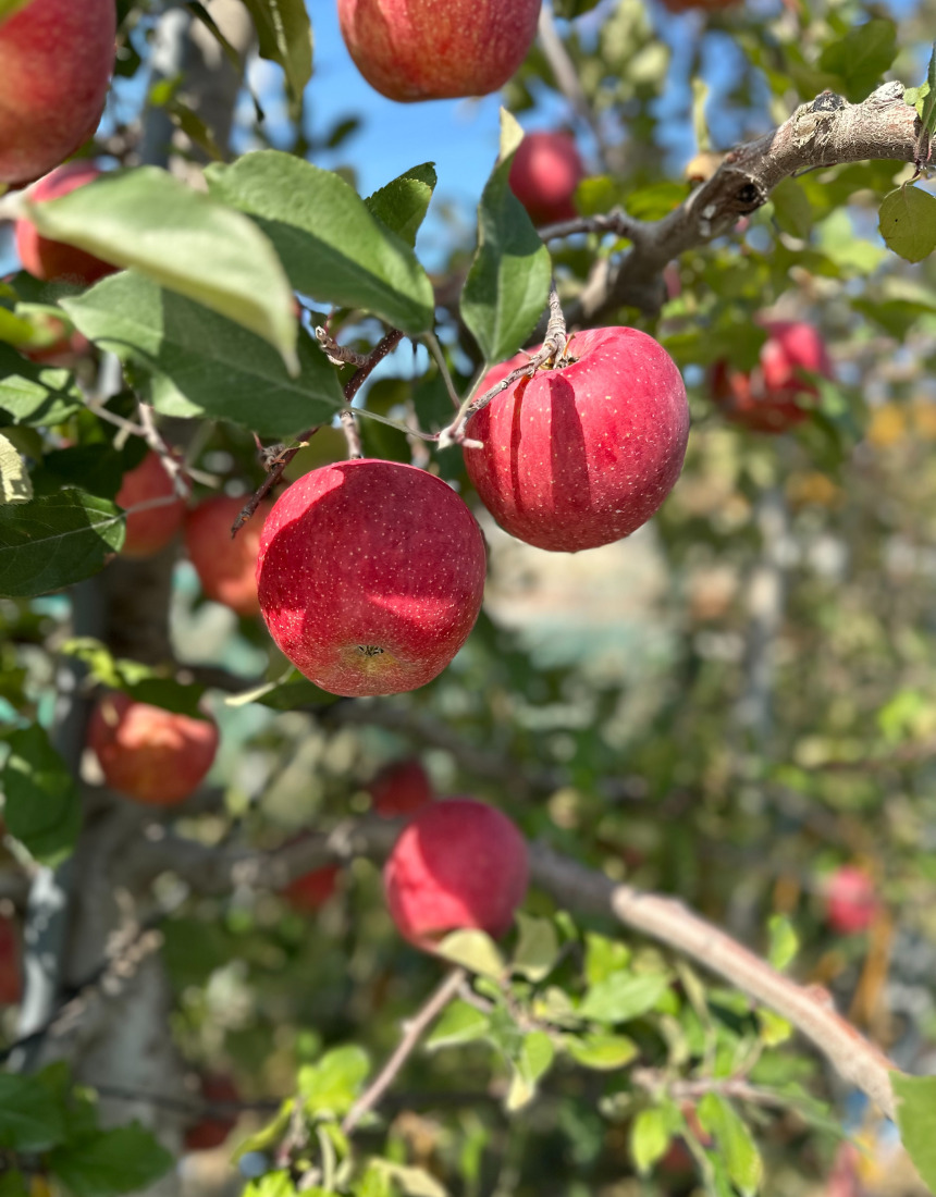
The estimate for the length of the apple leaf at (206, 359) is nine centimetres.
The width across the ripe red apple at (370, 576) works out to eight centimetres.
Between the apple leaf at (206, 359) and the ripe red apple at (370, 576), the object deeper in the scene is the ripe red apple.
